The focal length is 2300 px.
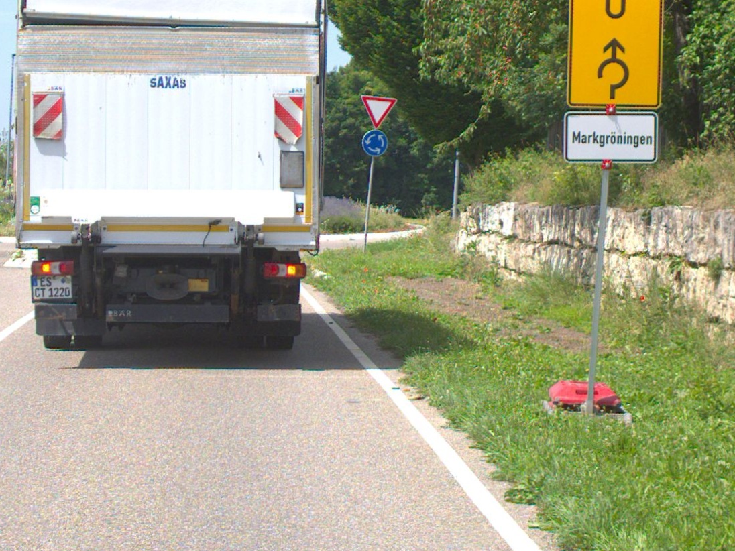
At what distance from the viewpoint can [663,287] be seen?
2414cm

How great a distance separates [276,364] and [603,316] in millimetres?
7124

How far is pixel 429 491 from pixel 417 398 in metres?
5.18

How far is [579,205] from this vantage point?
3179cm

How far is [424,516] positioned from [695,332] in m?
12.1

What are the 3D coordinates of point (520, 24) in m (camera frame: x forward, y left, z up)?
(27.61, -1.84, 2.99)

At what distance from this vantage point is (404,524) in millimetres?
10822

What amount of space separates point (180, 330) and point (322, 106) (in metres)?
3.62

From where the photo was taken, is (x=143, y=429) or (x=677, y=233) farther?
(x=677, y=233)

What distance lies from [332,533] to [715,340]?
11.5 meters

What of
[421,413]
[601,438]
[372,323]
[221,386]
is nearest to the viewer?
[601,438]

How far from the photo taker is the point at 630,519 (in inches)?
392

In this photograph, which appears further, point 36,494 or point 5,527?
point 36,494

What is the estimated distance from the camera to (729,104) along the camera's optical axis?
26.9 m

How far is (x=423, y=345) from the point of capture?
72.1 feet

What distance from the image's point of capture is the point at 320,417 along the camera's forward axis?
1560cm

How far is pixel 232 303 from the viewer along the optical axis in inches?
828

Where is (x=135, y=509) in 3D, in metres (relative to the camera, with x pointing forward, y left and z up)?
(11.13, 1.12, -1.13)

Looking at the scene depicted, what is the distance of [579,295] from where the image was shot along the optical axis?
29.5m

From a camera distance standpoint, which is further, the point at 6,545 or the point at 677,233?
the point at 677,233

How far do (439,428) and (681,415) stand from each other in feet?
5.27

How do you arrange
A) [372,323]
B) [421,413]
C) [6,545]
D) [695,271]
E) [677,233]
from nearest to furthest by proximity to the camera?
[6,545]
[421,413]
[695,271]
[677,233]
[372,323]

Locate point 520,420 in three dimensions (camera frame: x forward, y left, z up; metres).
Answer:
(14.46, -0.95, -0.90)
